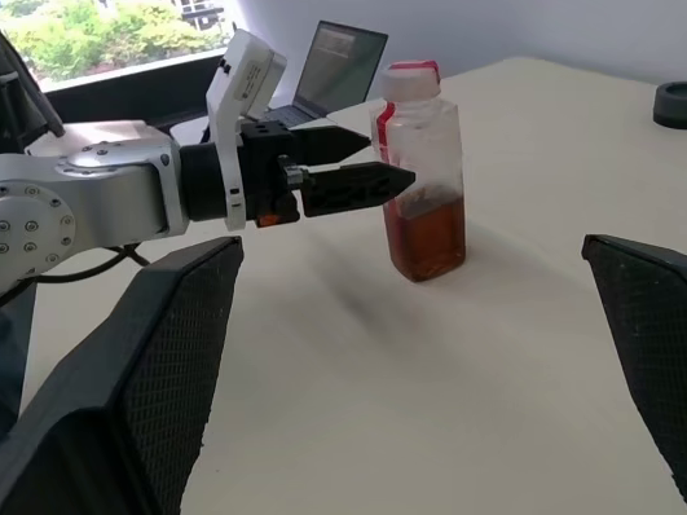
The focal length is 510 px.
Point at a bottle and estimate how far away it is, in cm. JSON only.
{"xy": [415, 132], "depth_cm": 34.3}
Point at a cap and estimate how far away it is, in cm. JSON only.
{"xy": [413, 80], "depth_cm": 34.2}
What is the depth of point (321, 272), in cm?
42.2
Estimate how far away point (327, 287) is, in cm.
40.3
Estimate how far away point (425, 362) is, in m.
0.323
